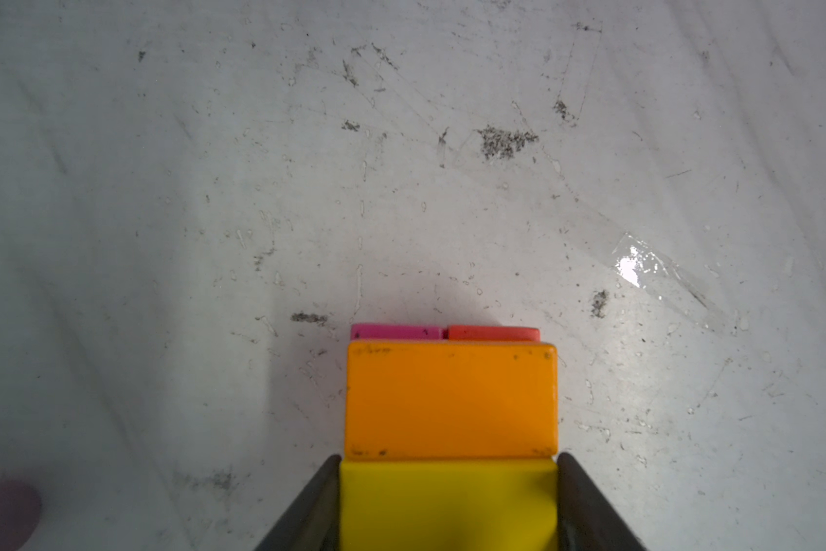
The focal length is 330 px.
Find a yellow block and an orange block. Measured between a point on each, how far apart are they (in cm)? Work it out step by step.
Yellow block: pixel (447, 521), depth ~ 8.5 cm
Orange block: pixel (450, 399), depth ~ 8.8 cm
Offset across the image ~ 2.8 cm
Depth offset = 8.8 - 8.5 = 0.3 cm
Distance = sqrt(offset across the image**2 + depth offset**2) = sqrt(2.8**2 + 0.3**2) = 2.8 cm
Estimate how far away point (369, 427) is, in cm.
8.7
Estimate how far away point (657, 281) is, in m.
0.156
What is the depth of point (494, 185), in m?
0.154
